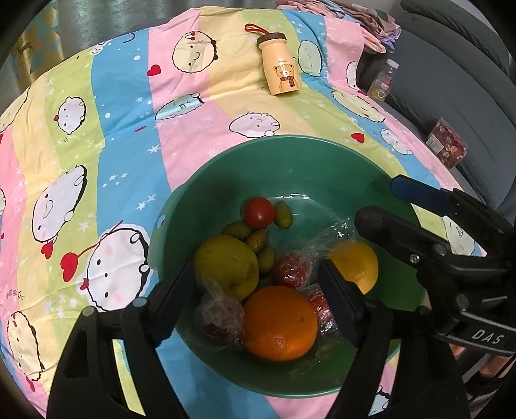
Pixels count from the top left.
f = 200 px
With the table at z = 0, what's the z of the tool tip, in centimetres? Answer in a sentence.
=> The fingertips are 6.0 cm off the table.
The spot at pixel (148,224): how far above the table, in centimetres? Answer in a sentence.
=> Measured up from the table, the spot at pixel (148,224) is at 0.0 cm.
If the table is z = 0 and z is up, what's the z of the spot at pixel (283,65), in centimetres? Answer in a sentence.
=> The spot at pixel (283,65) is 7.0 cm above the table.
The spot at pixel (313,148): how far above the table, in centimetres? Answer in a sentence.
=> The spot at pixel (313,148) is 7.0 cm above the table.
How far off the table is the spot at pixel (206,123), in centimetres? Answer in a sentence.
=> The spot at pixel (206,123) is 0.0 cm above the table.
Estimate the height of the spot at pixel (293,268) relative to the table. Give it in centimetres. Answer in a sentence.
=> Measured up from the table, the spot at pixel (293,268) is at 3.3 cm.
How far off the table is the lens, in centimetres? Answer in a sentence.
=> The lens's height over the table is 19.0 cm.
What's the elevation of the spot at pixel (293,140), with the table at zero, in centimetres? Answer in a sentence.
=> Relative to the table, the height of the spot at pixel (293,140) is 7.5 cm.
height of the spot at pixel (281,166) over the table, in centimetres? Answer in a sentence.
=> The spot at pixel (281,166) is 4.6 cm above the table.
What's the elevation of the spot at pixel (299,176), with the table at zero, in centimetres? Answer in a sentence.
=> The spot at pixel (299,176) is 3.4 cm above the table.
